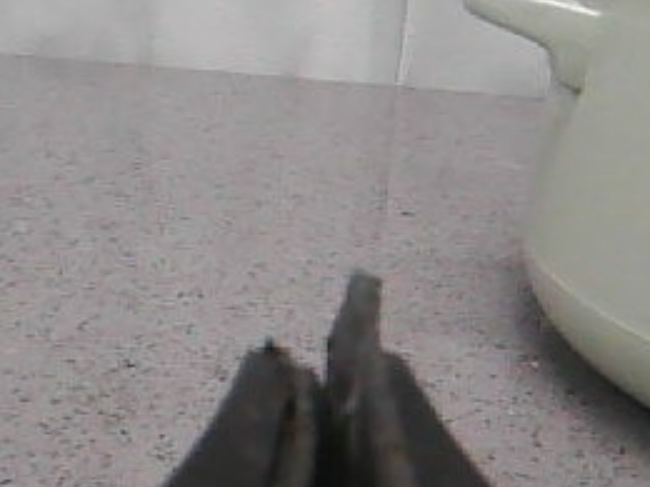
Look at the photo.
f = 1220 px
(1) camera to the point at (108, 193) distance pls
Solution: 0.541 m.
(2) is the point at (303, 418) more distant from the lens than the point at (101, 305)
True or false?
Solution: False.
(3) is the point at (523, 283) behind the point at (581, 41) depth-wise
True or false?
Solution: True.
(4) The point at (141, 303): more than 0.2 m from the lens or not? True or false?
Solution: True.
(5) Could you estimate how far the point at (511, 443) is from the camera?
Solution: 0.356 m.
